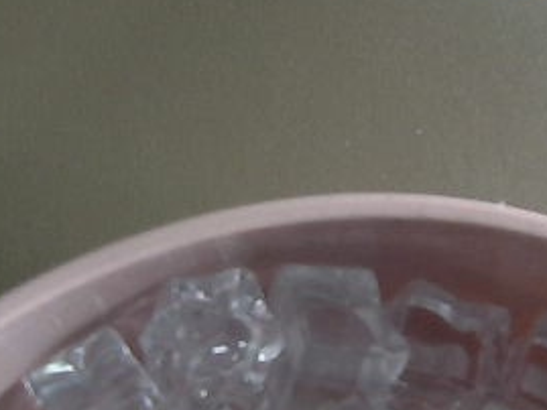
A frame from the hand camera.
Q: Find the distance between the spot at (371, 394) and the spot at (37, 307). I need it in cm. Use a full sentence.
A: The segment joining the spot at (371, 394) and the spot at (37, 307) has a length of 7.1 cm.
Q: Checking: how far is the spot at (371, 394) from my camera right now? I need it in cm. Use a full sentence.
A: The spot at (371, 394) has a depth from the camera of 18.1 cm.
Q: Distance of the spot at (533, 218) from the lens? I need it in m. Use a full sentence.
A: From the viewpoint of this photo, the spot at (533, 218) is 0.135 m away.
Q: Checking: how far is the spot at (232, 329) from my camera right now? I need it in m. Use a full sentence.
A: The spot at (232, 329) appears at a camera distance of 0.177 m.
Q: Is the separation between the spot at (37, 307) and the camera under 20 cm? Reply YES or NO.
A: YES.
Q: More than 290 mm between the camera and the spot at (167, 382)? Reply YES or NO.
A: NO.
